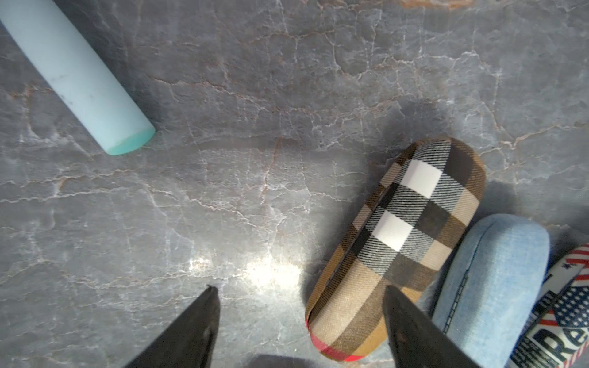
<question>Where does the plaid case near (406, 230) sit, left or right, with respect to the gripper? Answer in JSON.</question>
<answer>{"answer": "right"}</answer>
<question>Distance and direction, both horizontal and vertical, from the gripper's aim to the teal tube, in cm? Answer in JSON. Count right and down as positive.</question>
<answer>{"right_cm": -9.2, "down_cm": -6.9}</answer>
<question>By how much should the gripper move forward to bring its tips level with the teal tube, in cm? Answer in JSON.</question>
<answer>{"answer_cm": 4.0}</answer>
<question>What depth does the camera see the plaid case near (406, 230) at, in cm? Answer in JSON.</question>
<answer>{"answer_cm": 11.8}</answer>
